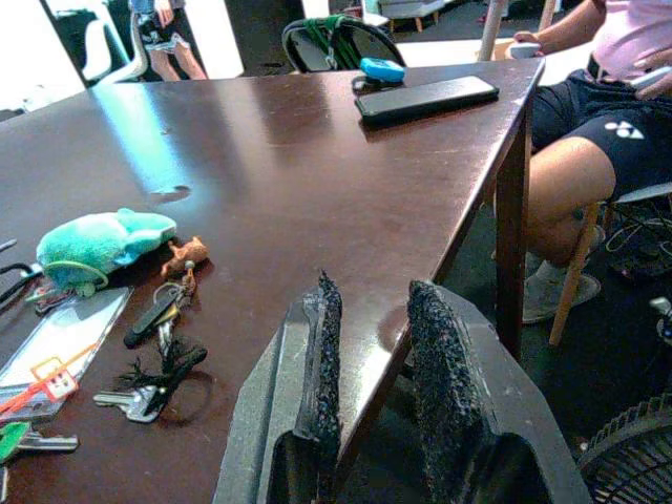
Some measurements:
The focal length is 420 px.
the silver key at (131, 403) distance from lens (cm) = 21.8
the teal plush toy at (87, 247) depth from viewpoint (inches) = 11.9
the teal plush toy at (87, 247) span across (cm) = 4.8
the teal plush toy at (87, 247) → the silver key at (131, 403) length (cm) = 13.6
